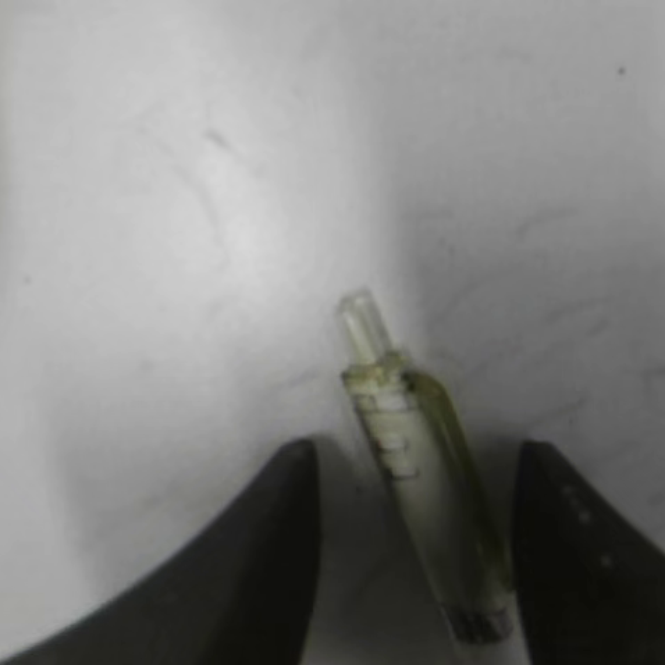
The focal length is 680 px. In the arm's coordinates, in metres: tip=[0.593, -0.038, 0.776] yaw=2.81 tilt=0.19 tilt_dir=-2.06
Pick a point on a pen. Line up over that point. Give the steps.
Pen: pixel (422, 479)
Going straight down, the gripper lands at: (413, 489)
Offset right in the image: about 0.001 m
Offset up in the image: about 0.004 m
Image right, in the arm's axes = (cos(yaw), sin(yaw)) = (cos(2.81), sin(2.81)) = (-0.946, 0.326)
Image up, in the arm's axes = (-sin(yaw), cos(yaw)) = (-0.326, -0.946)
Move = offset right * image right + offset up * image up = 0.001 * (-0.946, 0.326) + 0.004 * (-0.326, -0.946) = (-0.002, -0.003) m
Target = tip + move = (0.593, -0.038) + (-0.002, -0.003) = (0.591, -0.041) m
Distance to move = sqrt((-0.002)^2 + (-0.003)^2) = 0.004 m
Lined up before moving (within 0.02 m)? 0.004 < 0.02, so yes
